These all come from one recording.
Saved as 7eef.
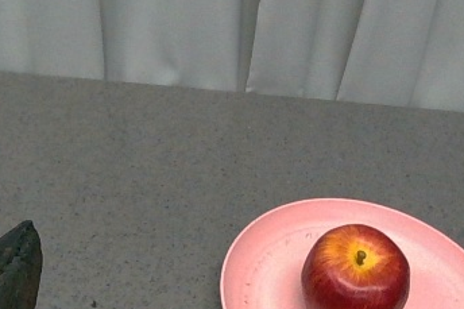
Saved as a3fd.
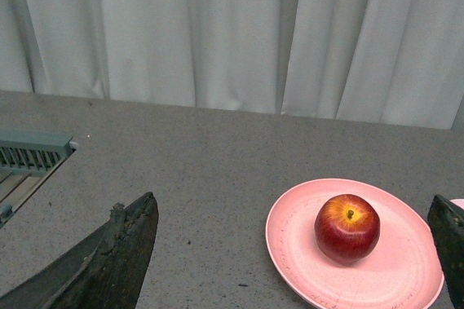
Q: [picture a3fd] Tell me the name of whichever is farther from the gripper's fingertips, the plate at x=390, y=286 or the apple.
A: plate
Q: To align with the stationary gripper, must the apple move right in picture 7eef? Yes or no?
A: no
